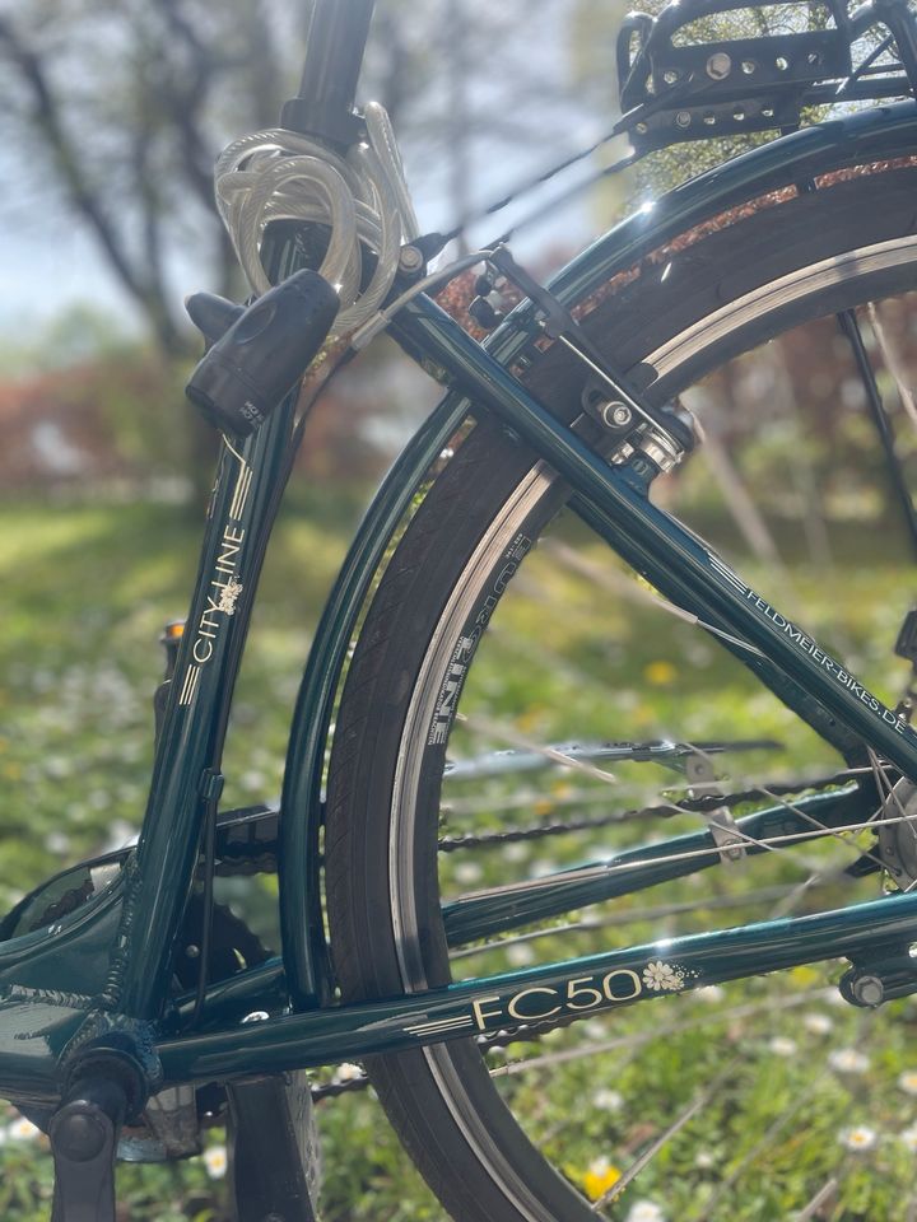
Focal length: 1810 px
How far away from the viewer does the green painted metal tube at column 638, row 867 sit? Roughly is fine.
Maybe 105 cm.
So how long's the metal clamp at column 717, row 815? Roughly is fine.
6 cm, roughly.
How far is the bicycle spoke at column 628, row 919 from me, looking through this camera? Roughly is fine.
The bicycle spoke at column 628, row 919 sits about 115 cm away.
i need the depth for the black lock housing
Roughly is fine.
Approximately 90 cm.
